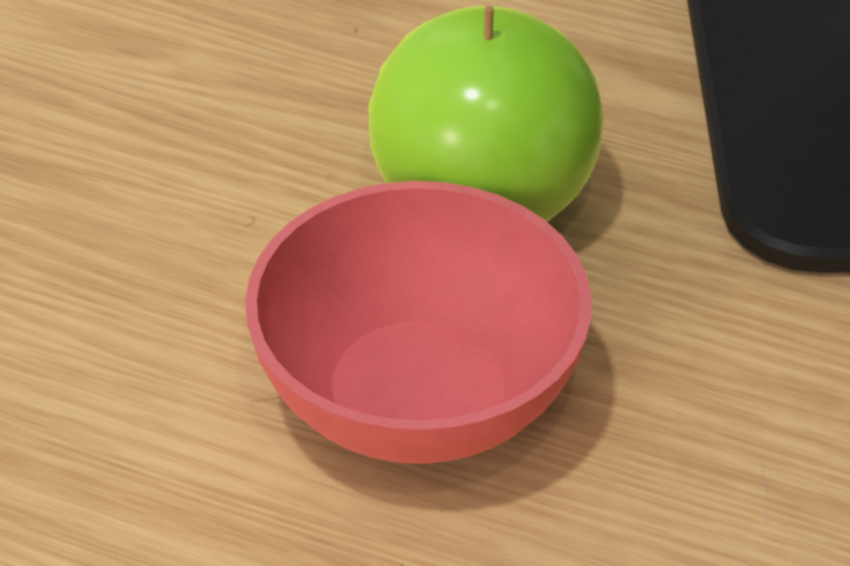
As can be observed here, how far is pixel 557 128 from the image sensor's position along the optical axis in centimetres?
59.0

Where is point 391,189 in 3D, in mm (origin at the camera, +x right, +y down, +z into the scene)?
(-9, -25, 589)

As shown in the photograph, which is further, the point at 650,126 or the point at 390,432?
the point at 650,126

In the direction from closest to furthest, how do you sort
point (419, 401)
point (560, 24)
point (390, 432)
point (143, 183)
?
point (390, 432)
point (419, 401)
point (143, 183)
point (560, 24)

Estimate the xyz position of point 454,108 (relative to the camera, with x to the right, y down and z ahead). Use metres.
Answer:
(0.008, -0.047, 0.586)

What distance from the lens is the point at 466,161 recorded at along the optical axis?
58.8 centimetres

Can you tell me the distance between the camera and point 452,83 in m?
0.588

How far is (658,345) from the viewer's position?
59.9 centimetres

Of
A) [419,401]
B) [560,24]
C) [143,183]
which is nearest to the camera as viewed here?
[419,401]

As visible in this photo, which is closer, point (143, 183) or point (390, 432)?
point (390, 432)

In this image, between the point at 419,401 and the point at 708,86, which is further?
the point at 708,86

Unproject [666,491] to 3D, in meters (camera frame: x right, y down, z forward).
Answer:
(0.063, 0.054, 0.562)

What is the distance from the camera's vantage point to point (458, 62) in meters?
0.591

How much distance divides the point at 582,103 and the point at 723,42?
0.097m

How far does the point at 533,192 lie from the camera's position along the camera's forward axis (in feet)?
1.953

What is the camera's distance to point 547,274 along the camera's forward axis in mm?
581

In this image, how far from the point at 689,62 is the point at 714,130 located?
0.143 ft

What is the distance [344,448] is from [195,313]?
0.216ft

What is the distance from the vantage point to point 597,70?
2.239 ft

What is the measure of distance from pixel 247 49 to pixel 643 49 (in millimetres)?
126

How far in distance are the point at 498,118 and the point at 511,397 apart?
0.248 ft

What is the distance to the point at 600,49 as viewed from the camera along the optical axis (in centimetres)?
69.0

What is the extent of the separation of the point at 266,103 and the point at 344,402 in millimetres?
131
